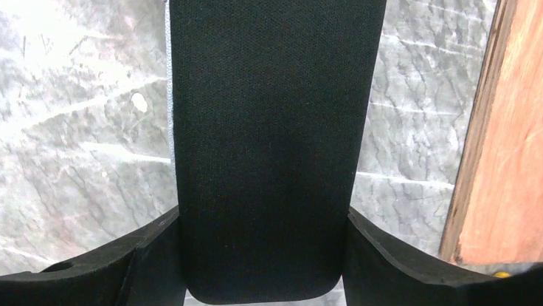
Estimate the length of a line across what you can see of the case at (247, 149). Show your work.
Physical size ≈ 6.3 cm
Edges: (174, 149), (359, 149)
Size in the image = 359 − 174 = 185 px
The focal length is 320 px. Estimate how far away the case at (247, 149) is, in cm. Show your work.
Distance from the camera = focal length × physical size ÷ size in the image = 320 × 6.3 ÷ 185 = 10.9 cm
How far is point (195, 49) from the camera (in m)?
0.095
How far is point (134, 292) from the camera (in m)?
0.084
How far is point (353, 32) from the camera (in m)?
0.098
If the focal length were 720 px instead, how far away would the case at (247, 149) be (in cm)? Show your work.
Distance from the camera = focal length × physical size ÷ size in the image = 720 × 6.3 ÷ 185 = 24.5 cm
